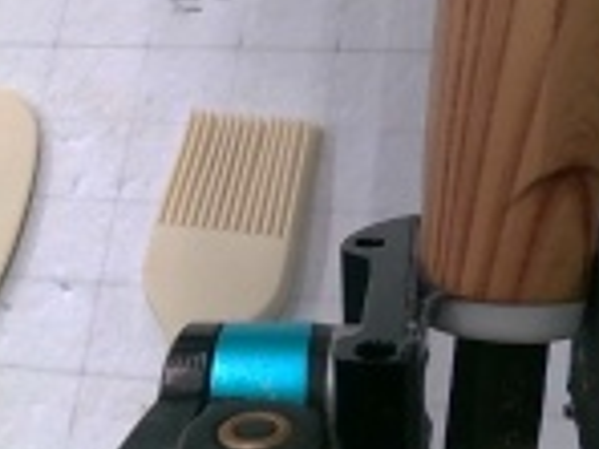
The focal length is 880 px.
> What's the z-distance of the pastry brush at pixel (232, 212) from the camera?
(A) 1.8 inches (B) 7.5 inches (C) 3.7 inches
B
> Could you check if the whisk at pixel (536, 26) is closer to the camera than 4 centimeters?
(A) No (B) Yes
A
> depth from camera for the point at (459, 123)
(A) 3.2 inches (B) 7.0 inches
A
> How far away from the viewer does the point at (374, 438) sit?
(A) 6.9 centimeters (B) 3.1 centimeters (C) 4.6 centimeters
A
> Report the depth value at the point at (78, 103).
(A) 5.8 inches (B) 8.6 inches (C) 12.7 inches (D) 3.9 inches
B
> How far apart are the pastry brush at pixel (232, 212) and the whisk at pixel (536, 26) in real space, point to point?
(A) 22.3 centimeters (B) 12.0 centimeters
B
